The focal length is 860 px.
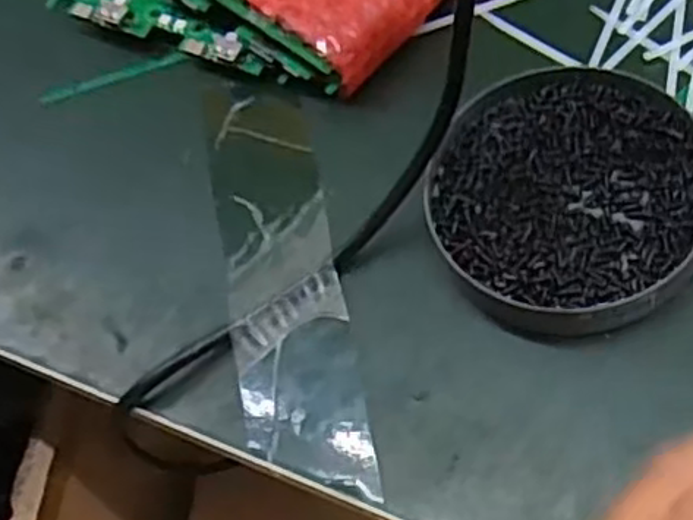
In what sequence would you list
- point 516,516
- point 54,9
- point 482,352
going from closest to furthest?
point 516,516, point 482,352, point 54,9

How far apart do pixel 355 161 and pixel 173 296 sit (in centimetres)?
9.2

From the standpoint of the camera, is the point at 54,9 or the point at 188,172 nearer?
the point at 188,172

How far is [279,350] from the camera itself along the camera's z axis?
0.35 meters

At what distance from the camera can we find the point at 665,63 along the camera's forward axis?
0.37m

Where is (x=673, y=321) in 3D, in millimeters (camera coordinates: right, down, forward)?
(122, 22, 307)

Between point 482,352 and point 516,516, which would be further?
point 482,352

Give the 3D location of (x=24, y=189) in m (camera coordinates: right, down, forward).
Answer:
(-0.131, -0.027, 0.428)

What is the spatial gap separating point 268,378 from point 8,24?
0.793 ft

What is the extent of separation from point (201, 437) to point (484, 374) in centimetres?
10.8

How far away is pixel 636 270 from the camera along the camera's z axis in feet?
1.01

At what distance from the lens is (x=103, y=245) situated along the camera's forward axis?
0.40m

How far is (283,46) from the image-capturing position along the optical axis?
0.40 m

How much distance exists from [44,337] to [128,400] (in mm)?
49

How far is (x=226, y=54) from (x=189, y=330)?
0.433 feet

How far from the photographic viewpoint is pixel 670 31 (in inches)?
14.87

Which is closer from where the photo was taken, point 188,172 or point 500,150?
point 500,150

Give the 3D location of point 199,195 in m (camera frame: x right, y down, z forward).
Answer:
(-0.057, -0.026, 0.401)

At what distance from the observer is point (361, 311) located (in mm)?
347

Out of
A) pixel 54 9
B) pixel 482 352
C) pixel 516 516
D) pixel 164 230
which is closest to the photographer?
pixel 516 516

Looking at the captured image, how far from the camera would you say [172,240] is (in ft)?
1.29

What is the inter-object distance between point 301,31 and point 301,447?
0.17m

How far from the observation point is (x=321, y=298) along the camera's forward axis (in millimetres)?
354
